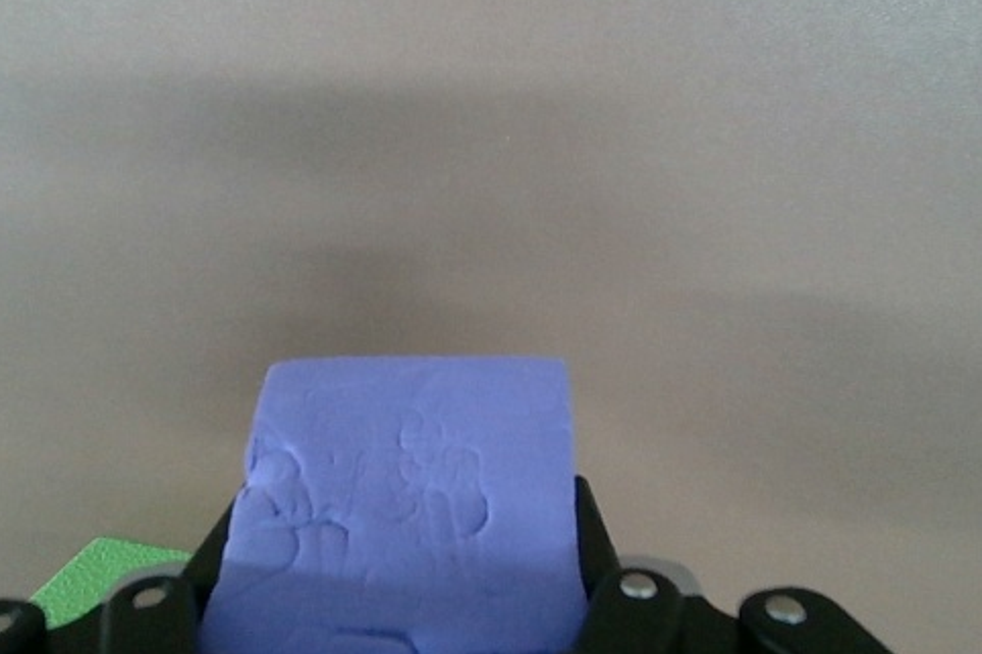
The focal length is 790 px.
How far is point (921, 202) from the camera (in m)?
0.262
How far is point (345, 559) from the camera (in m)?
0.115
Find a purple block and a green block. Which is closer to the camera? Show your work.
Purple block: pixel (404, 528), depth ≈ 11.8 cm
Green block: pixel (108, 559), depth ≈ 34.6 cm
Compare the depths: 11.8 < 34.6
Closer: purple block
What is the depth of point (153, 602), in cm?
11.0
